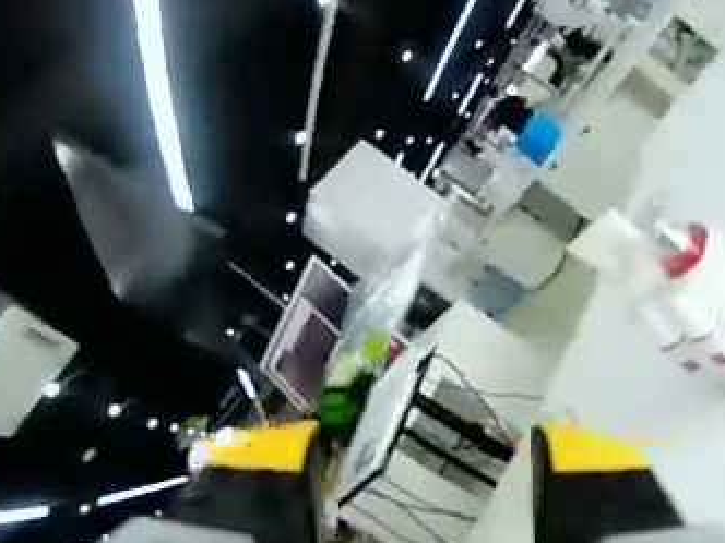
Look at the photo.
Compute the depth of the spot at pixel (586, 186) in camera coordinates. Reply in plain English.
It's about 276 cm away.
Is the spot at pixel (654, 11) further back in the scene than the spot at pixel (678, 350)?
Yes.
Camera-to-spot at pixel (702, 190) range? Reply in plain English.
Close to 52 cm.
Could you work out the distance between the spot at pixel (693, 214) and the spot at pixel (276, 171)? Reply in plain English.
Around 392 cm.
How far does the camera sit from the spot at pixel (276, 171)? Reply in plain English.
412 cm, roughly.
